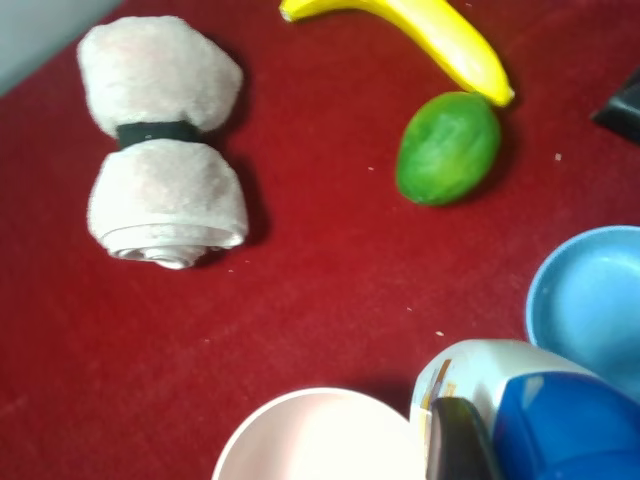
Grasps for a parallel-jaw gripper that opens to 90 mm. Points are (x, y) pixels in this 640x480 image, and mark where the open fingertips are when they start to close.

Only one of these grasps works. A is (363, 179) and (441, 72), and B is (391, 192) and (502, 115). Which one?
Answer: B

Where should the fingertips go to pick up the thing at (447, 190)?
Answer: [[392, 132], [505, 177]]

